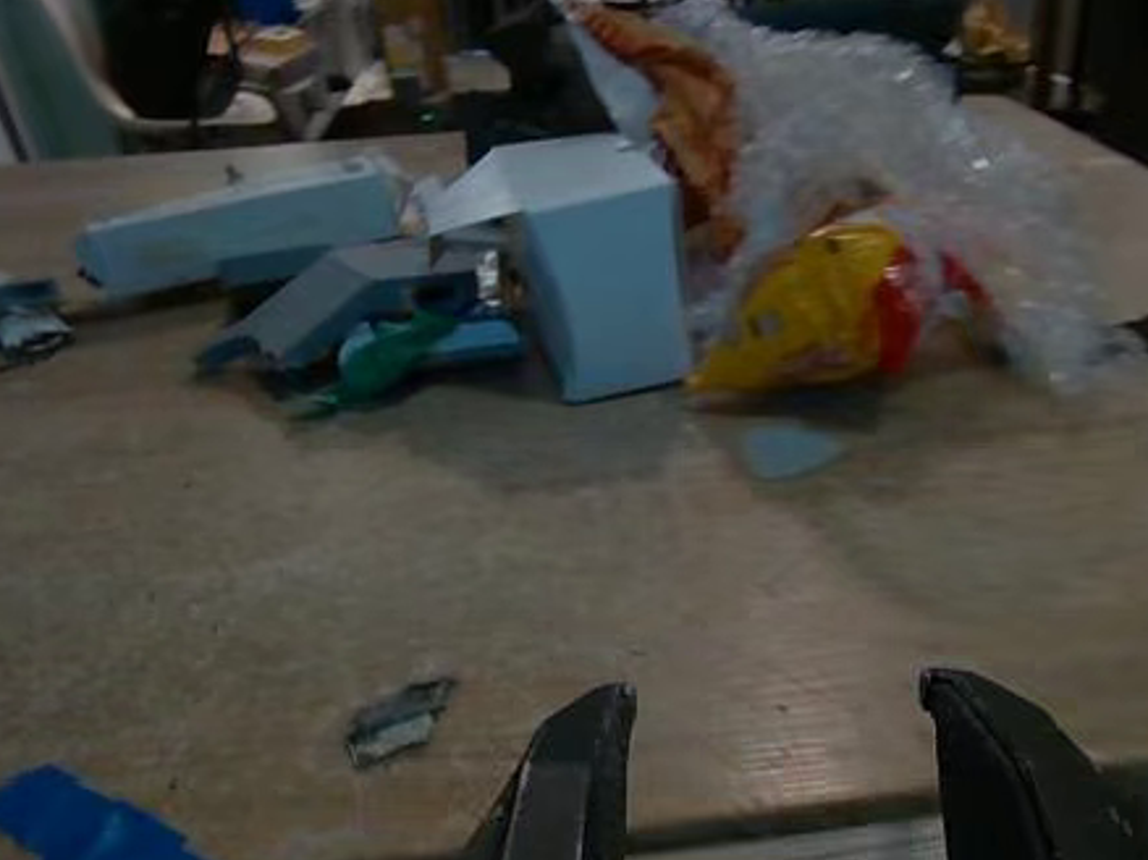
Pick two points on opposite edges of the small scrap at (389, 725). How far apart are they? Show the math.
Actual span ≈ 2.3 cm
Edge pixels: (343, 744), (448, 702)
Apparent span = √((448 − 343)² + (744 − 702)²) = 113 px
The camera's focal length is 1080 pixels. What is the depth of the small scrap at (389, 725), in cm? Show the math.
Distance = focal length × actual span / apparent span = 1080 × 2.3 / 113 = 22.0 cm
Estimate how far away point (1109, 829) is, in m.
0.079
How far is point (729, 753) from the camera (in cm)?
22.0
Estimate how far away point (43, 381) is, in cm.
39.6
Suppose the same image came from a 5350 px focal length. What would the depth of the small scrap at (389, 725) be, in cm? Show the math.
Distance = focal length × actual span / apparent span = 5350 × 2.3 / 113 = 108.9 cm
